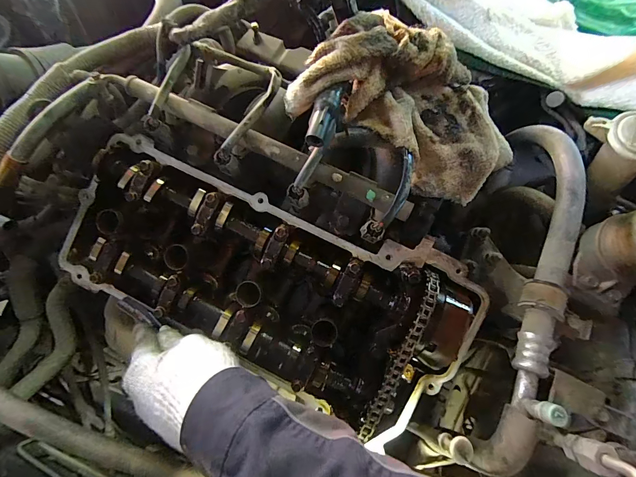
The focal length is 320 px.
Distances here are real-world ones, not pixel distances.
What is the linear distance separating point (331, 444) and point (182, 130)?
337 mm

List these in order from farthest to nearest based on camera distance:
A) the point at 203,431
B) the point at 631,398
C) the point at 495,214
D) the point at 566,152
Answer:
the point at 495,214, the point at 566,152, the point at 631,398, the point at 203,431

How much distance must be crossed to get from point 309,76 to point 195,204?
18.0 cm

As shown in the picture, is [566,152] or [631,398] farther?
[566,152]

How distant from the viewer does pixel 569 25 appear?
0.433 m

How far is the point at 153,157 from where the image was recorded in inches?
14.57

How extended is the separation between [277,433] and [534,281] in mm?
266

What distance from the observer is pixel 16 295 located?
0.428 meters

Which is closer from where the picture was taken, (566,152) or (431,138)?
(431,138)

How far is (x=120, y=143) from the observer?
369 mm

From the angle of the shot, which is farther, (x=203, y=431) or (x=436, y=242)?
(x=436, y=242)

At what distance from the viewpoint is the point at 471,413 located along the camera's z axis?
0.446m

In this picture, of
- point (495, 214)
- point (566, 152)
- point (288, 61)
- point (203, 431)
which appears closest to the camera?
point (203, 431)

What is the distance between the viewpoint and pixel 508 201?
510mm

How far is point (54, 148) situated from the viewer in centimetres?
35.5

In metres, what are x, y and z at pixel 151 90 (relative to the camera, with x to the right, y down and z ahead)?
(-0.175, -0.156, 0.335)

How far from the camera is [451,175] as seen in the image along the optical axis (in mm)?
295

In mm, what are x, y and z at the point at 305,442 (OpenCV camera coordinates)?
(-8, 137, 214)

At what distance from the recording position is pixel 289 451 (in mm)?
204

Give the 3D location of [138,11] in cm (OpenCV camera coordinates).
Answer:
(-32.8, -41.3, 58.0)

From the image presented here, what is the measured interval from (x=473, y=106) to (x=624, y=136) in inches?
7.55

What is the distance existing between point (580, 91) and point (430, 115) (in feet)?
0.886

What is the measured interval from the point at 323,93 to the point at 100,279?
309mm
